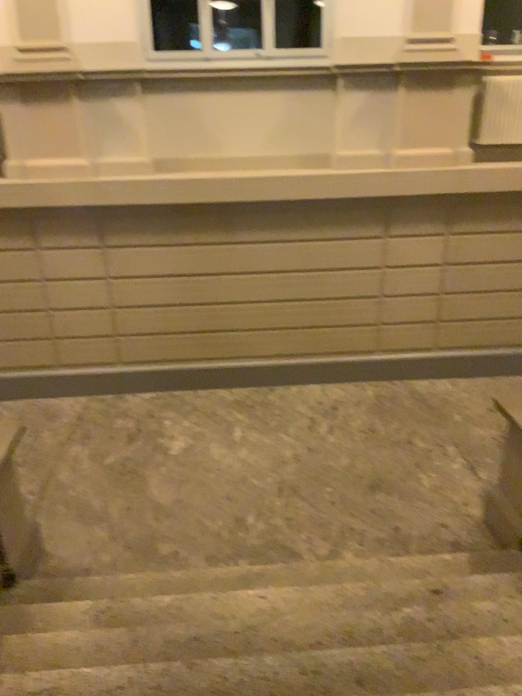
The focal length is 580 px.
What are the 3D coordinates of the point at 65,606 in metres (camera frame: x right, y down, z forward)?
(-1.08, 1.47, 3.19)

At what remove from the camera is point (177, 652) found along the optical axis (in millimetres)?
2697

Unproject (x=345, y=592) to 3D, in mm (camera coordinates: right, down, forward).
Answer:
(477, 1409, 3217)

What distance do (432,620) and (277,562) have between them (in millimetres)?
1131

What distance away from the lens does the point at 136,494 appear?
4.56 metres

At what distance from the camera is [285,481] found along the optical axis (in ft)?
15.4

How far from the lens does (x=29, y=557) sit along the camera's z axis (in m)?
3.65

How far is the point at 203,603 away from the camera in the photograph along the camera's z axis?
3215mm

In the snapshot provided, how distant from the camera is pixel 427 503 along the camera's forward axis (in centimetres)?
438

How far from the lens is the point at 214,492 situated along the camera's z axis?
4.57m

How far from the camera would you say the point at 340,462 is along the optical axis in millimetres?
4918

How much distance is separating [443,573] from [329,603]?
84 centimetres

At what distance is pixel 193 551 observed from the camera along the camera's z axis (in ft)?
12.8

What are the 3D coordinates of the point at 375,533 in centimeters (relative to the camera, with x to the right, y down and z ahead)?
(81, 136, 405)
